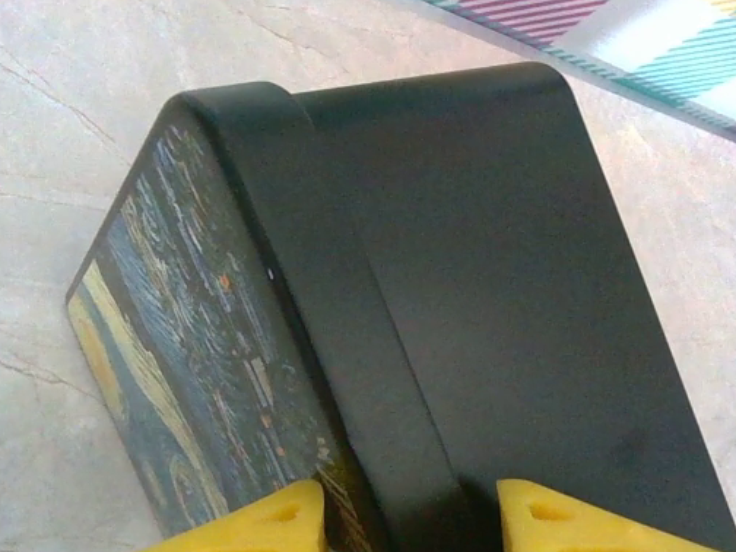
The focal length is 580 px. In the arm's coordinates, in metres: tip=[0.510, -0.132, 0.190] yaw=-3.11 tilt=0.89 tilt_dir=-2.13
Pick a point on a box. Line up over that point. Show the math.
Box: pixel (536, 284)
Going straight down, the gripper lands at: (415, 515)
Offset right in the image ≈ 0.020 m
Offset up in the image ≈ 0.039 m
Image right, in the arm's axes = (cos(yaw), sin(yaw)) = (cos(-3.11), sin(-3.11)) = (-1.000, -0.032)
Image up, in the arm's axes = (-sin(yaw), cos(yaw)) = (0.032, -1.000)
Move = offset right × image right + offset up × image up = 0.020 × (-1.000, -0.032) + 0.039 × (0.032, -1.000) = (-0.019, -0.040) m
New position = tip + move = (0.510, -0.132) + (-0.019, -0.040) = (0.491, -0.172) m
Length of the move = √((-0.019)² + (-0.040)²) = 0.044 m
Lined up already (within 0.02 m)? 0.044 ≥ 0.02, so no
